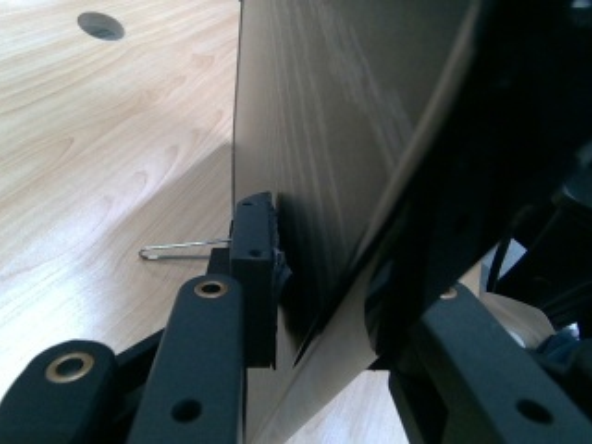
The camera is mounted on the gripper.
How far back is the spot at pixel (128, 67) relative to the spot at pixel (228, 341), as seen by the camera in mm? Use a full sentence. The front-to-back separation from the spot at pixel (228, 341) back to the spot at pixel (128, 67) is 341 mm.
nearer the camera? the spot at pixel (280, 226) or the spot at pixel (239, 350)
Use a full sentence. Comparing the spot at pixel (280, 226) with the spot at pixel (239, 350), the nearer to the camera is the spot at pixel (239, 350).
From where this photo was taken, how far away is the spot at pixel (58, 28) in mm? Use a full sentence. Seen from the camera, the spot at pixel (58, 28) lies at a depth of 387 mm.
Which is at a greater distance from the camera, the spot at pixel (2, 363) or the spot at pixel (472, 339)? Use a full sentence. Of the pair the spot at pixel (2, 363) and the spot at pixel (472, 339), the one farther out is the spot at pixel (2, 363).
